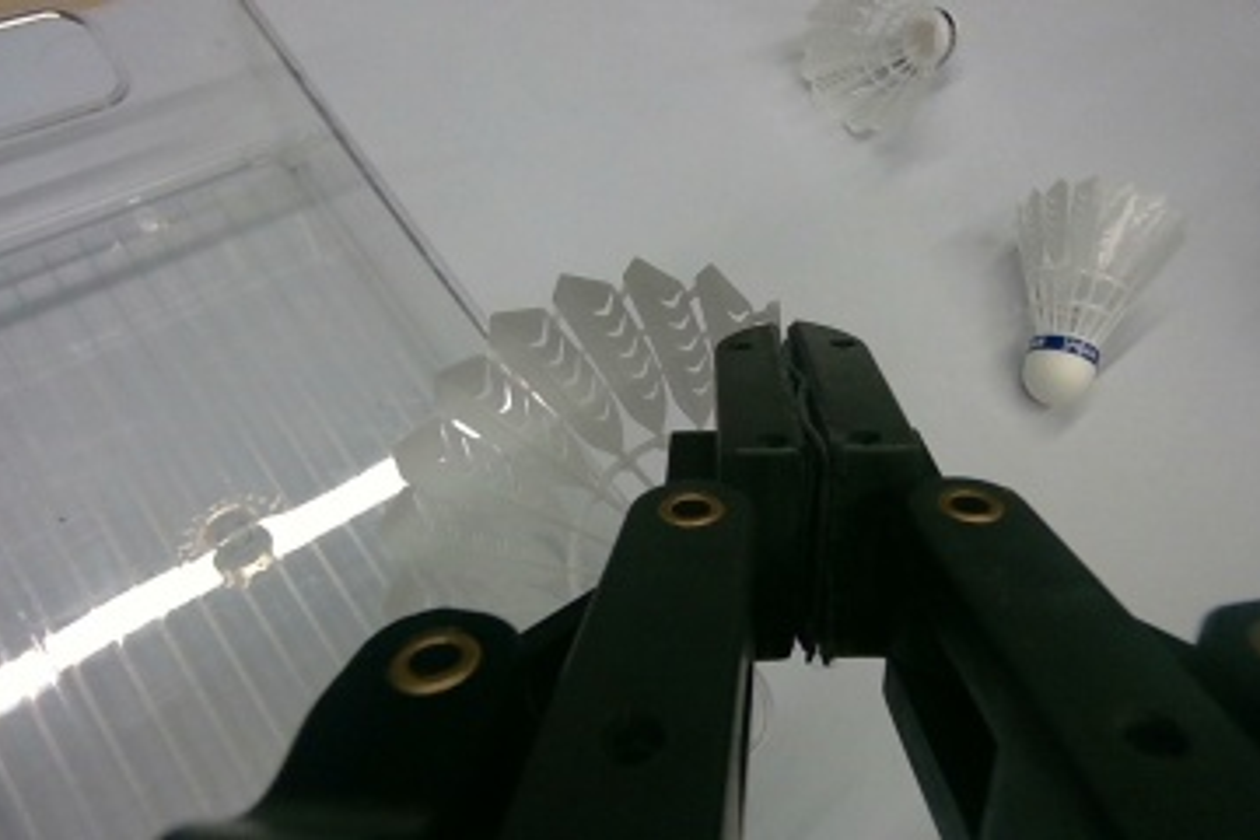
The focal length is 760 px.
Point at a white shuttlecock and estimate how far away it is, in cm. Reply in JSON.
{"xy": [876, 43], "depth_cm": 34.4}
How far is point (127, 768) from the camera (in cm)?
19.0
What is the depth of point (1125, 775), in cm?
4.9
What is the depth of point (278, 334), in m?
0.244
